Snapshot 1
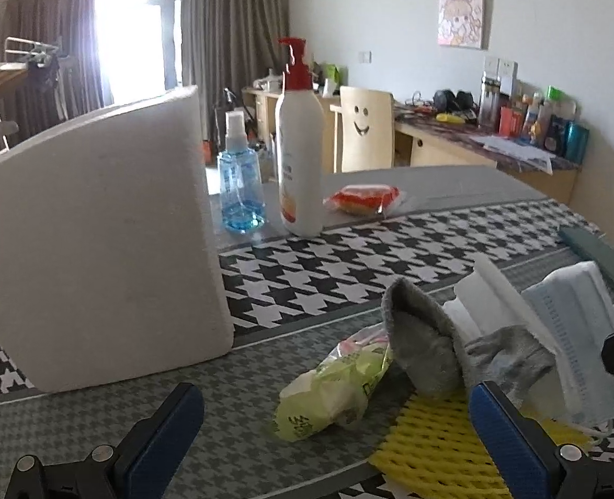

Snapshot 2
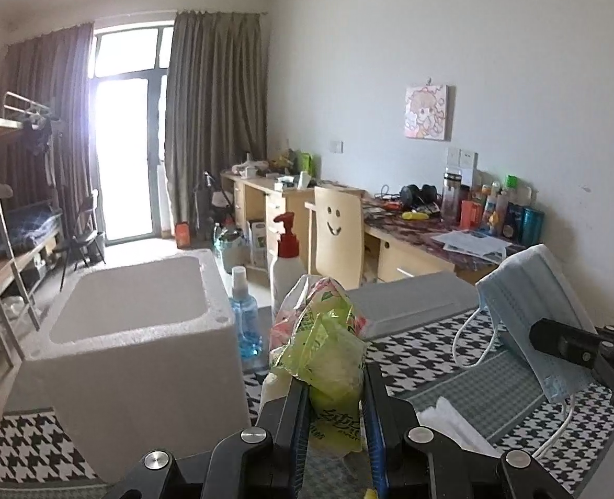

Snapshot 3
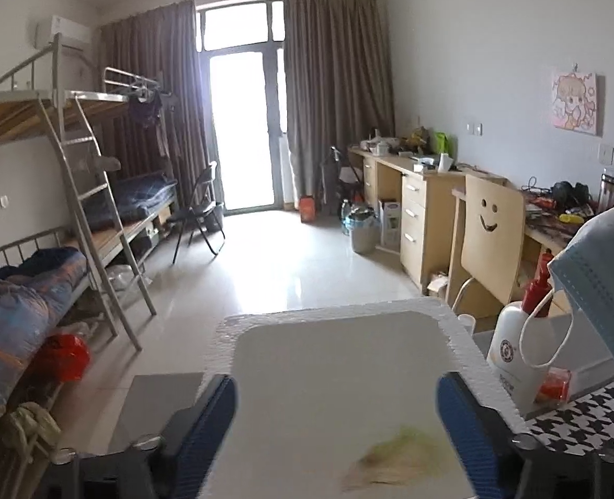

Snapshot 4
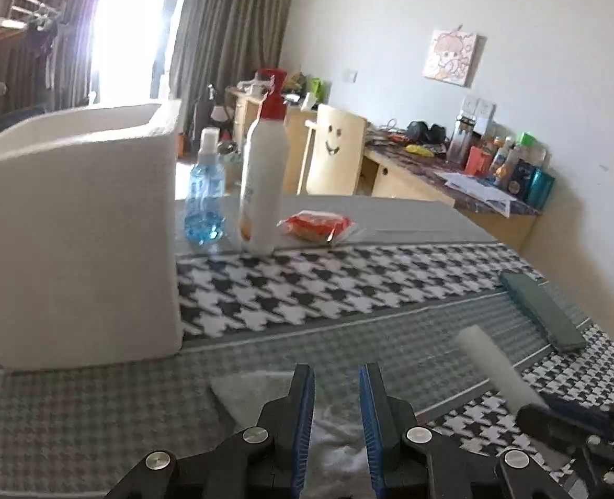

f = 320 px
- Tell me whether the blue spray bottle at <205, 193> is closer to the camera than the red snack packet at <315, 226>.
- Yep.
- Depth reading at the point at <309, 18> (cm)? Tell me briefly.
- Depth: 257.0 centimetres.
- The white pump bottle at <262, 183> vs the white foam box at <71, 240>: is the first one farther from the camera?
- Yep.
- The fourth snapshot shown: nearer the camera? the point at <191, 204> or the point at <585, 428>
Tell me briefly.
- the point at <585, 428>
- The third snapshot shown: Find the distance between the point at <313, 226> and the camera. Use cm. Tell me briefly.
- Estimated at 322.5 centimetres.
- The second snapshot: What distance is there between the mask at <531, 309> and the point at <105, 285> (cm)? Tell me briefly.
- Straight line: 38.8 centimetres.
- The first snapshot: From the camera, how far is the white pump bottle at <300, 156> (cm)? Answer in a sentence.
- That's 29.1 centimetres.
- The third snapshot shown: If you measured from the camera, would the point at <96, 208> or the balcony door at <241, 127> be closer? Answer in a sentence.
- The point at <96, 208> is the nearer one.
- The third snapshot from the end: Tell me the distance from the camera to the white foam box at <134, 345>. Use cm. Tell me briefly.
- Roughly 18.7 centimetres from the viewpoint.
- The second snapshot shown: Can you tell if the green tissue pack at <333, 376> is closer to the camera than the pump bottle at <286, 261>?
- Yep.
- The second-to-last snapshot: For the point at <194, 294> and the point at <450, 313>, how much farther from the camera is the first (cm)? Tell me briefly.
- Roughly 193.1 centimetres farther from the camera.
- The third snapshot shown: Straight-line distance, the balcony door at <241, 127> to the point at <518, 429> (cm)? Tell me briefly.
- About 379.5 centimetres, straight-line.
